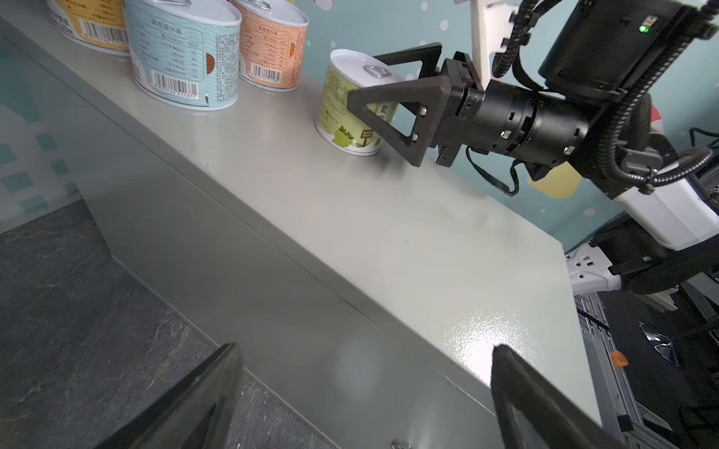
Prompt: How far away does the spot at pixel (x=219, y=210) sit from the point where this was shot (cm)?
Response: 18.4 centimetres

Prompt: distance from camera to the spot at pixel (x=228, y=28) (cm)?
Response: 18.6 centimetres

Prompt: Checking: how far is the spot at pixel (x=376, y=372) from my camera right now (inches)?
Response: 7.8 inches

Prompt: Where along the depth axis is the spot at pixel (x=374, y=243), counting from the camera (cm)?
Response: 18.3 centimetres

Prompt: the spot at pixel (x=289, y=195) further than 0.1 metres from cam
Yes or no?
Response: yes

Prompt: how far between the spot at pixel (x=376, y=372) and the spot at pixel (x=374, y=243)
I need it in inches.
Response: 3.8 inches

